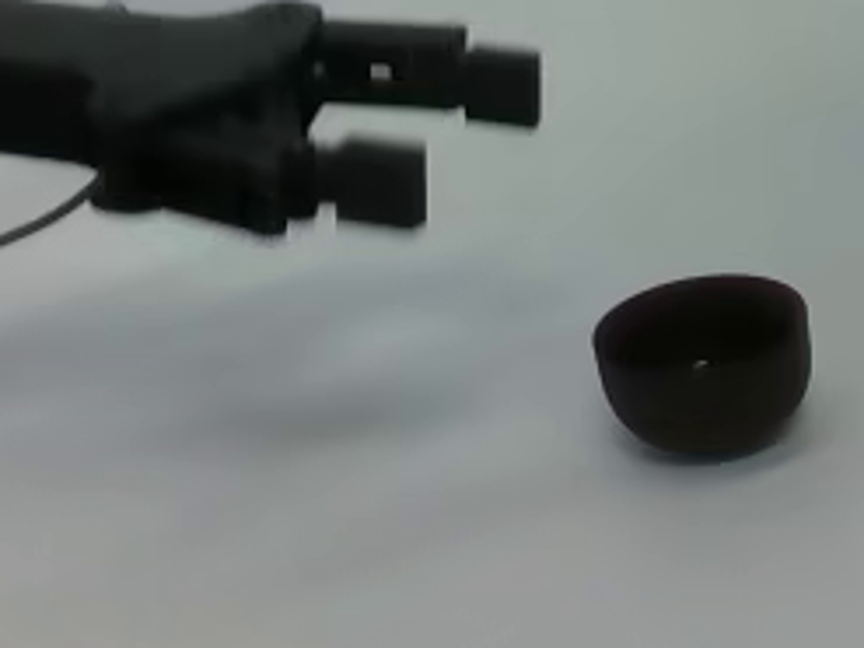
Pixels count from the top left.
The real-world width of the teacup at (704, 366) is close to 4.8 centimetres.
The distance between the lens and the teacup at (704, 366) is 48.1 centimetres.
